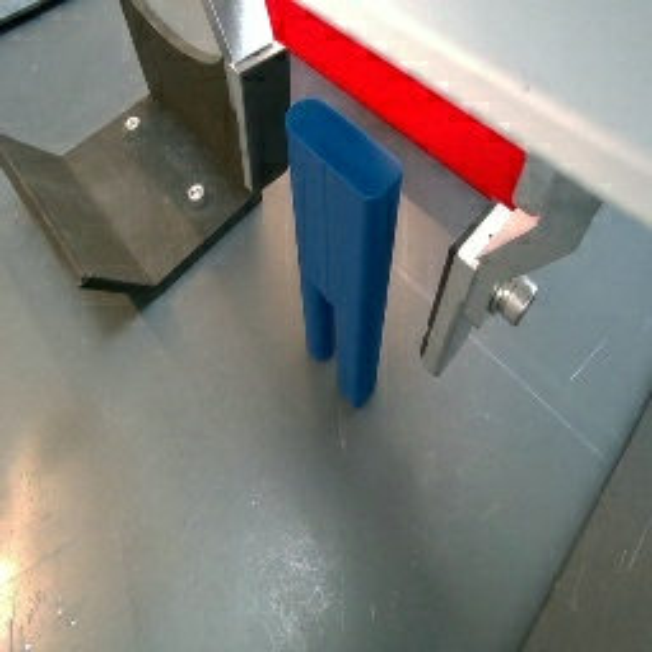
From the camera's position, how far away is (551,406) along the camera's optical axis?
0.607 feet

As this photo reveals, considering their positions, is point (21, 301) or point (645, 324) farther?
point (21, 301)

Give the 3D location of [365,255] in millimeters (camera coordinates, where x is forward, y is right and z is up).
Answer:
(121, 14, 16)

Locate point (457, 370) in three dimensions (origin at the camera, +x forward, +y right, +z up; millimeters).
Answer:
(195, 68, -15)

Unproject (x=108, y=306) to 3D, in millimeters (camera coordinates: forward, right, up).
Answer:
(220, -117, 9)

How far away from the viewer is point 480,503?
16.9 cm

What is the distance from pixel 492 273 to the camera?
0.099m

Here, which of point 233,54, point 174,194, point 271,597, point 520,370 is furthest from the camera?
point 174,194

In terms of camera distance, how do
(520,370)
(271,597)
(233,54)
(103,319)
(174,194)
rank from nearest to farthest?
(233,54) < (271,597) < (520,370) < (103,319) < (174,194)

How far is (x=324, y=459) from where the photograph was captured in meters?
0.180

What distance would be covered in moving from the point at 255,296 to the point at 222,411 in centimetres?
5.2

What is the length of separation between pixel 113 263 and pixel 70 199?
5.3 centimetres

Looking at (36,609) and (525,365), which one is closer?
(36,609)

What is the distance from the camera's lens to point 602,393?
18.7 centimetres

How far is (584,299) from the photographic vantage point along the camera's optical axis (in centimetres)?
20.9

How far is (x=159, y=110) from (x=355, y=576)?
0.259m

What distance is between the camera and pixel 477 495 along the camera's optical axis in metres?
0.170

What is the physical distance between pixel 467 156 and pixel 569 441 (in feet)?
0.435

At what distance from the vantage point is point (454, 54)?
2.83 inches

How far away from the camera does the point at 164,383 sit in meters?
0.199

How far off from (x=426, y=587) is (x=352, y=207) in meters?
0.116

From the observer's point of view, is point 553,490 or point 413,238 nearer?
point 553,490

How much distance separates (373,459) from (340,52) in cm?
21.2
